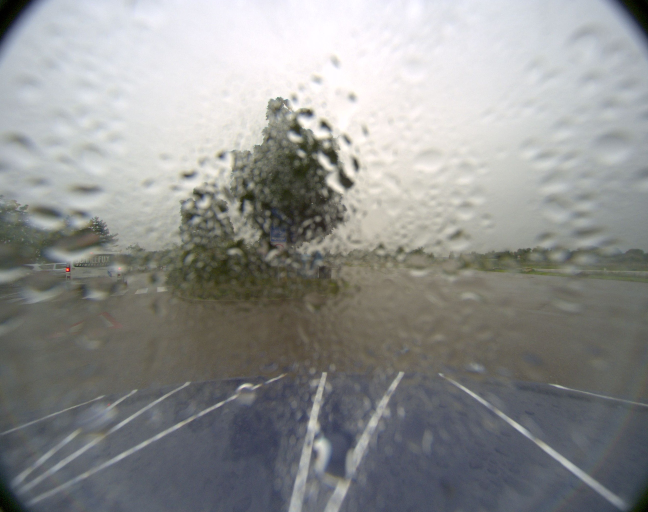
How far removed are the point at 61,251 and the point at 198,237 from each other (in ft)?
114

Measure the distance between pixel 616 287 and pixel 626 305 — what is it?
19.3 ft

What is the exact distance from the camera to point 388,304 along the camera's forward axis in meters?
7.67

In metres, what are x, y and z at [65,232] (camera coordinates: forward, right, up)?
(38.99, -44.57, 4.53)

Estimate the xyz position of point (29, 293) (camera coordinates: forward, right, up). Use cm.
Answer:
(1393, -1812, -213)

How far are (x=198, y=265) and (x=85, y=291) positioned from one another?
17.9 ft

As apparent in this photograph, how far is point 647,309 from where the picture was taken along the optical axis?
6642 mm

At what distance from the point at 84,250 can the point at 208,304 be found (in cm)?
4970

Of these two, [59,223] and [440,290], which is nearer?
[440,290]

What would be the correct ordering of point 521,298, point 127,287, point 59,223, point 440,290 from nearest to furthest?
point 521,298 → point 440,290 → point 127,287 → point 59,223

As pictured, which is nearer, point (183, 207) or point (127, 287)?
point (127, 287)

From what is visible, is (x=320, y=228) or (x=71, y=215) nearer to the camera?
(x=320, y=228)

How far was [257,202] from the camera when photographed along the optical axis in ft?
25.9

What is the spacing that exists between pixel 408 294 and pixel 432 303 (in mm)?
2218

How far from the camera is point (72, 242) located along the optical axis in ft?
138

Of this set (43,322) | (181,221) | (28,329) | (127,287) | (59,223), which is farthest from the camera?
(59,223)

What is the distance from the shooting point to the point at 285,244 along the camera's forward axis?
8.58 m

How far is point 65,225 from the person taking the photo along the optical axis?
1548 inches

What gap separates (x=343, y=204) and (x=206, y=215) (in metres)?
11.2

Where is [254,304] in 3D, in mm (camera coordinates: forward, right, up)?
(7494, -2332, -1502)

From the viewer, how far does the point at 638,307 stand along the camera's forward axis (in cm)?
685

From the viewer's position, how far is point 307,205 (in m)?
8.33

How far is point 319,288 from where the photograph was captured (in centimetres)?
911
